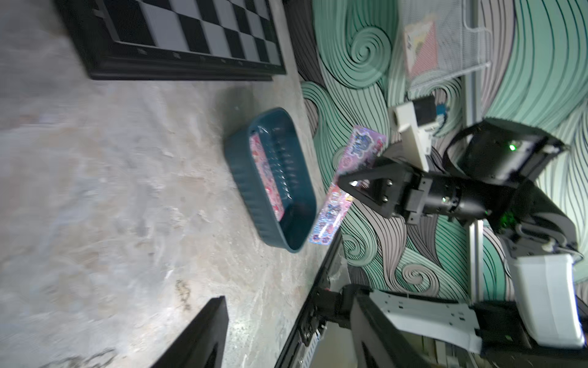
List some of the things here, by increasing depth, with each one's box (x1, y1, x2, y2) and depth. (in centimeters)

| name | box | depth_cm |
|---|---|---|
| black and white chessboard | [55, 0, 285, 80] | 19.3 |
| dark teal plastic bin | [224, 108, 316, 253] | 43.1 |
| white wire basket | [399, 0, 492, 90] | 46.6 |

